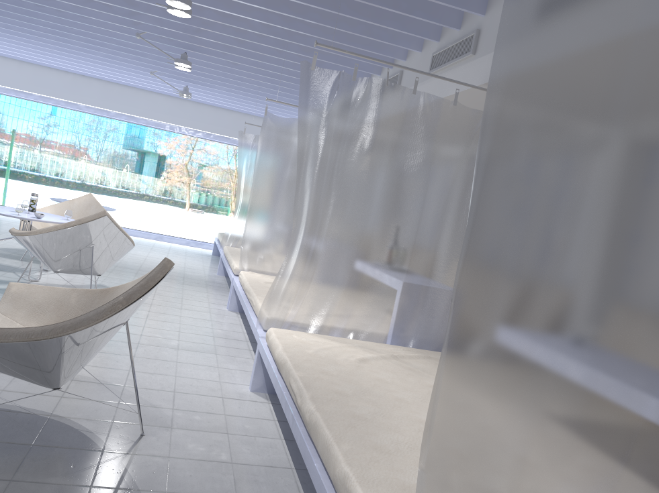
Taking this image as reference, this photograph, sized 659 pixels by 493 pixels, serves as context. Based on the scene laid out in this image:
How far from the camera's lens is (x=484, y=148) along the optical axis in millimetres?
1160

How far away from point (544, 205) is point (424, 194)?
2.26 m

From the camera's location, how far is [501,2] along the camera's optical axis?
350 cm

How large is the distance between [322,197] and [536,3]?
7.42 ft

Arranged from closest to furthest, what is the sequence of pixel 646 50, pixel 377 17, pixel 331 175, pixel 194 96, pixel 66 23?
1. pixel 646 50
2. pixel 331 175
3. pixel 377 17
4. pixel 66 23
5. pixel 194 96

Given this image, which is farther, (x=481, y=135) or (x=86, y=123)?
(x=86, y=123)

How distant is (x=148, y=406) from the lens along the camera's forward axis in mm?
2825

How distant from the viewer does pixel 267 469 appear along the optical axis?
2.42 metres

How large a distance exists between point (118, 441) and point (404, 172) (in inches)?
81.5

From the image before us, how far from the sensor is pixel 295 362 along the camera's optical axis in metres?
2.60

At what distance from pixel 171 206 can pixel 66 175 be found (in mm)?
2010

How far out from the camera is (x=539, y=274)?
1246 millimetres

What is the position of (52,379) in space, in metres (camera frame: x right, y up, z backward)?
(-1.02, -0.49, -2.20)

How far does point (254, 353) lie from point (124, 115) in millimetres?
7134

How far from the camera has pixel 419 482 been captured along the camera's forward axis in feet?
3.94

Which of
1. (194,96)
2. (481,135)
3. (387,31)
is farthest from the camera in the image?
(194,96)

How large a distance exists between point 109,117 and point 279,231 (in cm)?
580

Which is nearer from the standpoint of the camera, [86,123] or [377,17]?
[377,17]

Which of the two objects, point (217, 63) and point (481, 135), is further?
point (217, 63)

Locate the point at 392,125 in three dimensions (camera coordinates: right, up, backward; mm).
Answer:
(363, 699, -3427)

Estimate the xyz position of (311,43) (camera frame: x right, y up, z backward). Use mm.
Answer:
(-158, 1772, -5196)

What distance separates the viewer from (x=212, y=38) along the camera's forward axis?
568cm

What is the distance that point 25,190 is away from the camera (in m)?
11.3
